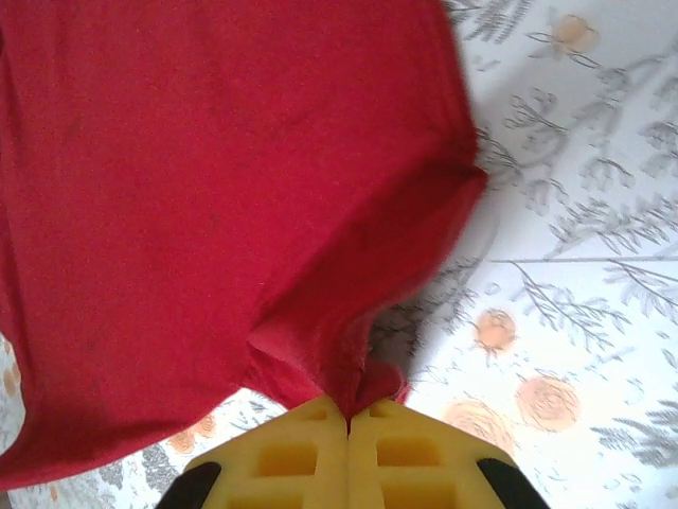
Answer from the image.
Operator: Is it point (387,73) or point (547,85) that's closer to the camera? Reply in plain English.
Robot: Of point (547,85) and point (387,73), the one nearer the lens is point (547,85).
